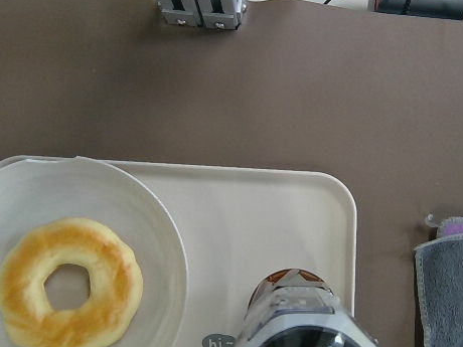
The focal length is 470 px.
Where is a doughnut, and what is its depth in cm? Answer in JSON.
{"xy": [75, 334], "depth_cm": 34.0}
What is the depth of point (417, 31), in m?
0.412
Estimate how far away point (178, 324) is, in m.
0.354
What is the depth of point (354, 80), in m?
0.405
